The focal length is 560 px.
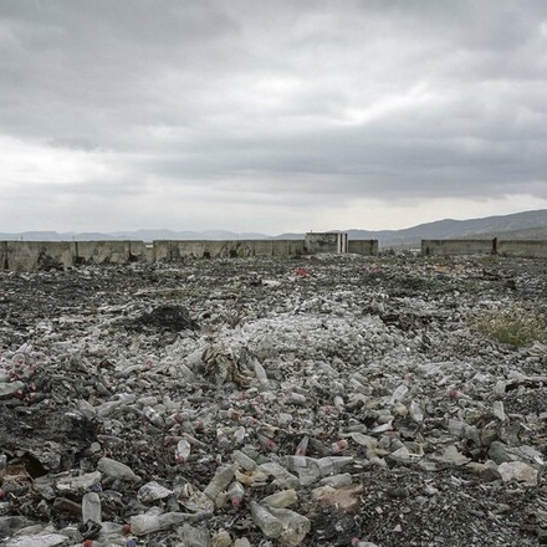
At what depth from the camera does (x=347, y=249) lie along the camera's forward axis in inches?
972

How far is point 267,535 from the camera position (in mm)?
2717

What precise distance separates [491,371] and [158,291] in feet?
22.3

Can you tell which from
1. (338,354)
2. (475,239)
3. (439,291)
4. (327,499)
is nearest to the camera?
(327,499)

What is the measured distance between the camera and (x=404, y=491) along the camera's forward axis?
9.84ft

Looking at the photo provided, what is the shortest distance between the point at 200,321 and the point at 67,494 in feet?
15.1

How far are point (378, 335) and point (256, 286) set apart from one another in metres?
5.18

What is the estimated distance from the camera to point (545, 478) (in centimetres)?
337

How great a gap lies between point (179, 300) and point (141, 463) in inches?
250

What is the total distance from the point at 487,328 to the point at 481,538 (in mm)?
4845

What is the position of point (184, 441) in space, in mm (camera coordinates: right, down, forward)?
(-590, 1120, 3695)

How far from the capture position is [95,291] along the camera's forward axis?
10.7 metres

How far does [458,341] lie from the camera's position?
6844mm

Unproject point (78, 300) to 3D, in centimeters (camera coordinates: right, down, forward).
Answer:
(-331, 46, 955)

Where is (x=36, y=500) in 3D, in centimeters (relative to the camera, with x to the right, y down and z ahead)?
(-123, 118, 288)

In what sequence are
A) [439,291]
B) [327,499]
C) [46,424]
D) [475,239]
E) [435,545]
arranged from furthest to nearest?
[475,239] > [439,291] > [46,424] > [327,499] > [435,545]

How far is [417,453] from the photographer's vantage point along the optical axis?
3783mm

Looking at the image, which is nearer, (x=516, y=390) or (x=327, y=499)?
(x=327, y=499)

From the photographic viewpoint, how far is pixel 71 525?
2.70 m

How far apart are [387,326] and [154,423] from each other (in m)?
4.20

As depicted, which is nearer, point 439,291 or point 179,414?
point 179,414

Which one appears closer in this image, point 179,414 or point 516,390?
point 179,414

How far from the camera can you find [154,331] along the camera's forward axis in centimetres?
681
